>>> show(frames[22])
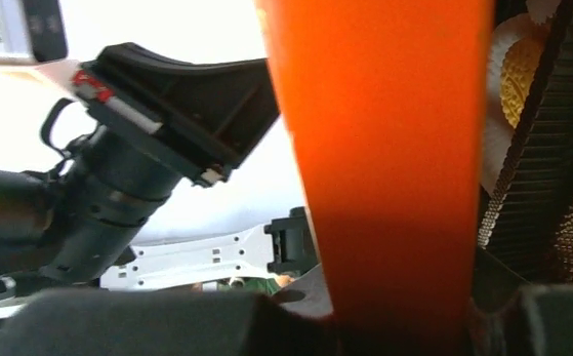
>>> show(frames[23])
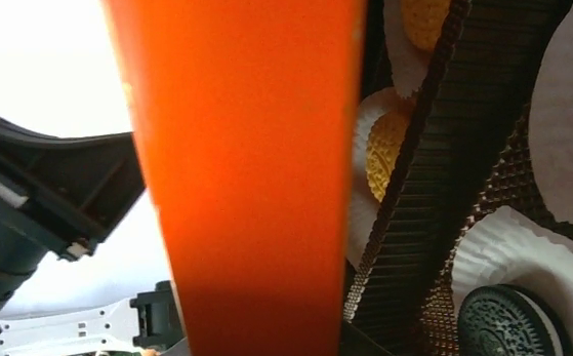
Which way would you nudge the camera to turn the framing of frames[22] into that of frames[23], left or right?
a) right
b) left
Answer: a
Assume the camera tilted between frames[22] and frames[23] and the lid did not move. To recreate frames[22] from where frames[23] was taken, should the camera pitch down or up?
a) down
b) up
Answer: a
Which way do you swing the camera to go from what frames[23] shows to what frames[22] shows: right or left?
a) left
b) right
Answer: a
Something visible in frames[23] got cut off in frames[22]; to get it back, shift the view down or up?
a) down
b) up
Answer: b
